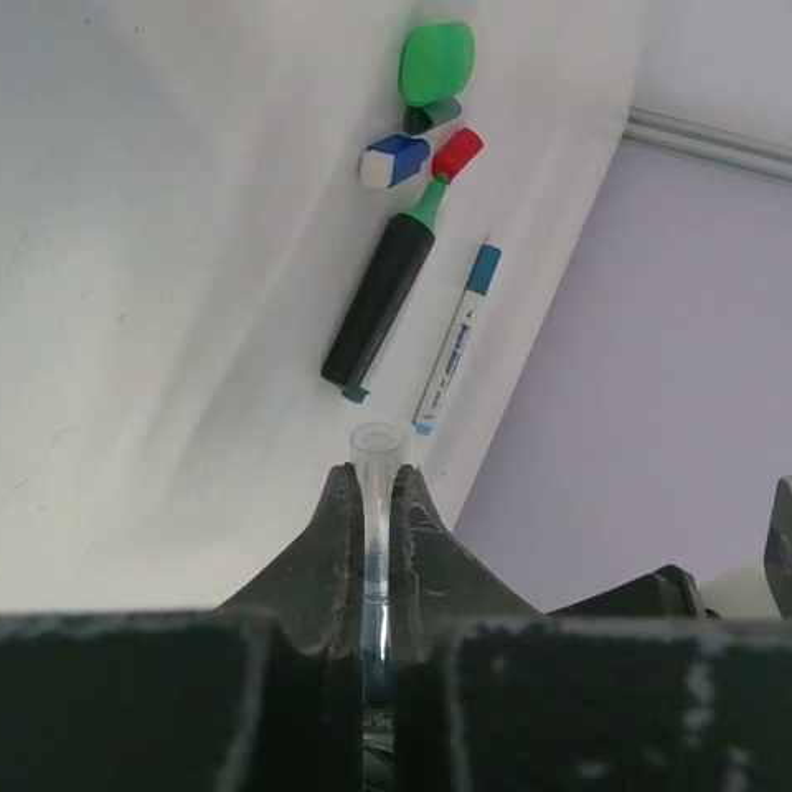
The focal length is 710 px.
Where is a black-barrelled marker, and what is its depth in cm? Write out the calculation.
Pixel: (380, 297)
Edges: (340, 387), (434, 179)
Span in pixels = √((434 − 340)² + (387 − 179)²) = 228 px
Real span ≈ 9.4 cm
Distance from the camera = focal length × real span / span in pixels = 710 × 9.4 / 228 = 29.3 cm
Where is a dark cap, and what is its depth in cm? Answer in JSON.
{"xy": [431, 113], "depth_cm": 26.1}
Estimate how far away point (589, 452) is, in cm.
77.7
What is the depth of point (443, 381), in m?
0.432
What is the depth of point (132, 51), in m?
0.140
